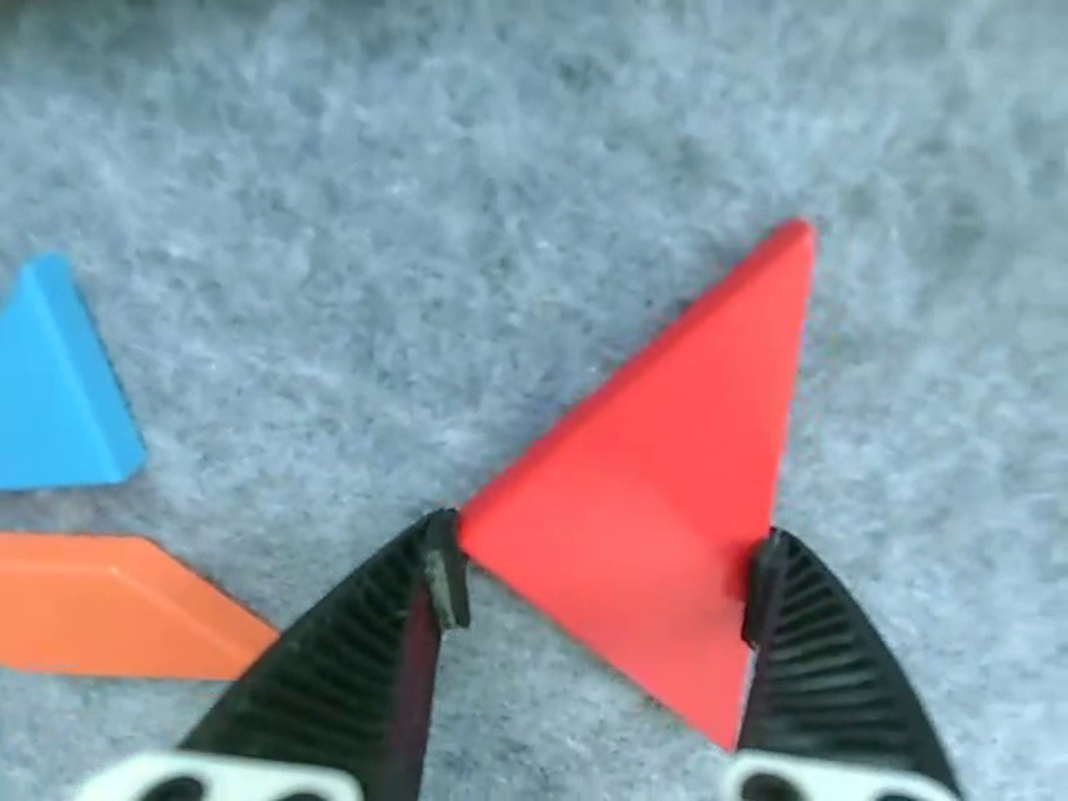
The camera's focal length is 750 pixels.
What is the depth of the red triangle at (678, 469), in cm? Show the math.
Actual size ≈ 3.5 cm
Edges: (533, 446), (773, 485)
Size in pixels = √((773 − 533)² + (485 − 446)²) = 243 px
Distance from the camera = focal length × actual size / size in pixels = 750 × 3.5 / 243 = 10.8 cm
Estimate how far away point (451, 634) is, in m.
0.13
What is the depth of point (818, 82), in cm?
9.1
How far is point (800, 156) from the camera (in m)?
0.10
